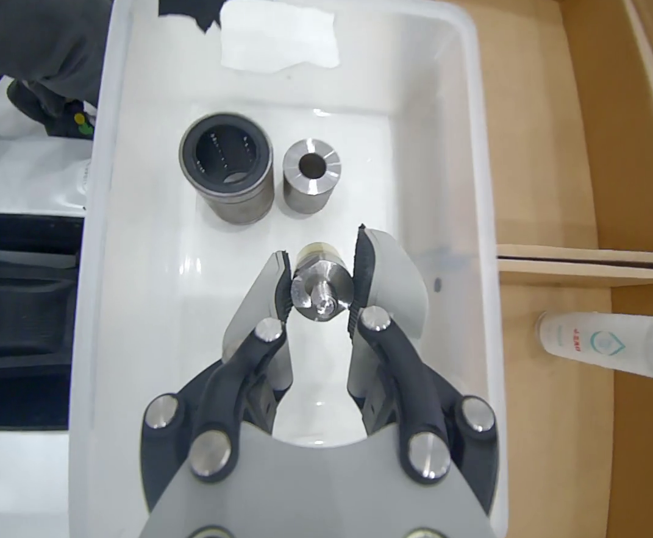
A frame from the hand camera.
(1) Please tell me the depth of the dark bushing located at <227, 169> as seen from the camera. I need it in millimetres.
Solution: 208 millimetres
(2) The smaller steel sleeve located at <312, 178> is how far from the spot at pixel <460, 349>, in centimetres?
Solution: 15 centimetres
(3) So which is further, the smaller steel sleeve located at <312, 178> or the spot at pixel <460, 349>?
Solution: The smaller steel sleeve located at <312, 178>
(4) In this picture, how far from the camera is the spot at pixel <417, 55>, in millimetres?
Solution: 185 millimetres
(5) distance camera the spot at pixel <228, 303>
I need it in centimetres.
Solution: 22 centimetres
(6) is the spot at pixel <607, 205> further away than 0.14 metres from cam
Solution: Yes
